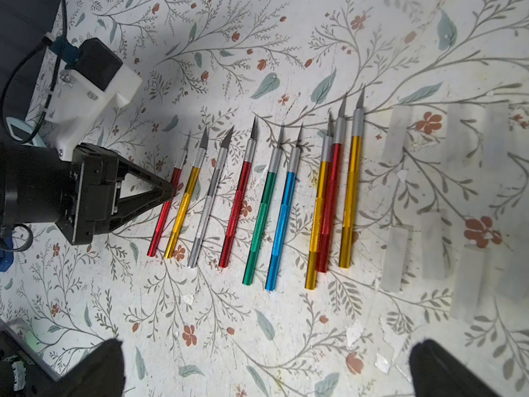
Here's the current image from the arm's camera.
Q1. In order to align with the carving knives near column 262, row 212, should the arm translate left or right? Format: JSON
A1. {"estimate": "left"}

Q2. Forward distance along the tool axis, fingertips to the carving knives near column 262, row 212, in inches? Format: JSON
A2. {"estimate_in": 6.2}

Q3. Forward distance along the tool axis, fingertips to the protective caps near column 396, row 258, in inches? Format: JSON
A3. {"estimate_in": 3.8}

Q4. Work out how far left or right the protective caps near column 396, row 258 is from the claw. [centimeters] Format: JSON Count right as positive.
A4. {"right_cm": 8.2}

